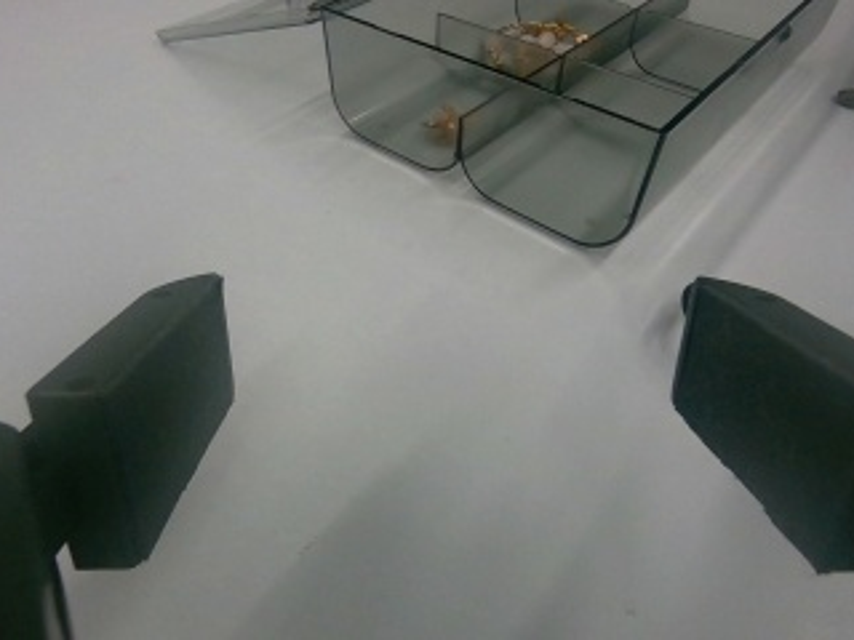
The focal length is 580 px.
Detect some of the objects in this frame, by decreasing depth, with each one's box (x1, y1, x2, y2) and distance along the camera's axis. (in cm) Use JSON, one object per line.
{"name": "small gold metal piece", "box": [424, 104, 459, 144], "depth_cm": 18.6}
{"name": "clear plastic compartment tray", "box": [280, 0, 835, 245], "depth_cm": 15.1}

